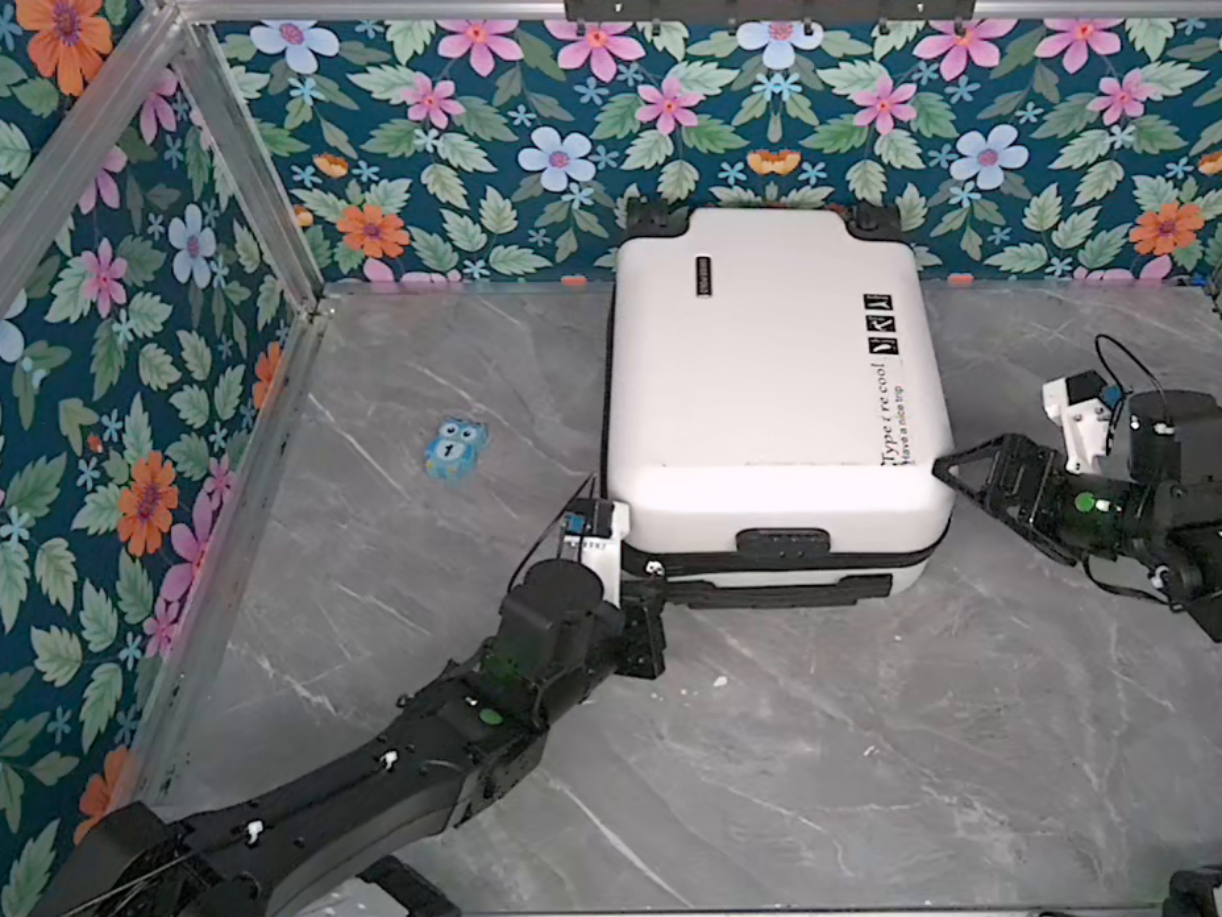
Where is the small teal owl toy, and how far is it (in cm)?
(454, 448), 105.0 cm
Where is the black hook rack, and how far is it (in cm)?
(651, 5), 92.9 cm
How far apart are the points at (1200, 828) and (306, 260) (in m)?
1.144
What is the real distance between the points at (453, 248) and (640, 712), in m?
0.630
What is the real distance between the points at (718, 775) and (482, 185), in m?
0.701
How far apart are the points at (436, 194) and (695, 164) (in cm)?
31.2
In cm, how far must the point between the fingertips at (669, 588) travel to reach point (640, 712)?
12.5
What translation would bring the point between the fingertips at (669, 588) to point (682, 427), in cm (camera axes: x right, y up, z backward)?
1.3, 14.5, 2.7
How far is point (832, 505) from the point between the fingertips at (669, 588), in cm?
16.9
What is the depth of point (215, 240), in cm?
106.9
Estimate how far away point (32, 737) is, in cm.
79.0
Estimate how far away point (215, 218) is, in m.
1.069
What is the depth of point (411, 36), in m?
0.993
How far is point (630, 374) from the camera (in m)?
0.877
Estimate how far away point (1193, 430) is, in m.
0.649
